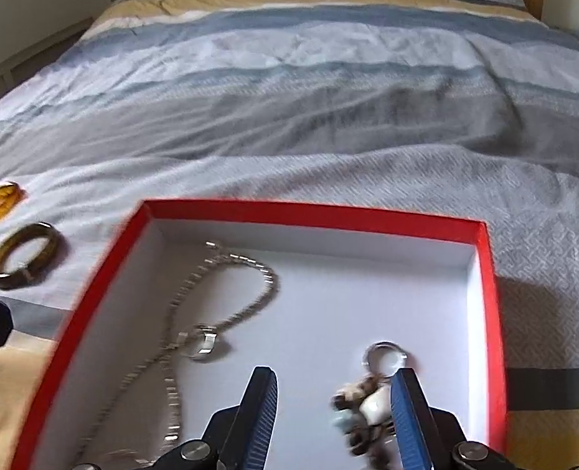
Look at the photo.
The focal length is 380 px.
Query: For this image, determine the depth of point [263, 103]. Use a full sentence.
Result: Measured from the camera, point [263, 103] is 41.9 centimetres away.
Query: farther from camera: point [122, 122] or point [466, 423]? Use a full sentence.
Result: Comparing how far point [122, 122] and point [466, 423] are from the camera, the farther is point [122, 122].
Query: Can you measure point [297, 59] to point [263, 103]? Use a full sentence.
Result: Point [297, 59] and point [263, 103] sit about 17.6 centimetres from each other.
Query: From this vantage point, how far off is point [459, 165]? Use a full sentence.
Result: Looking through the camera, point [459, 165] is about 26.5 centimetres away.
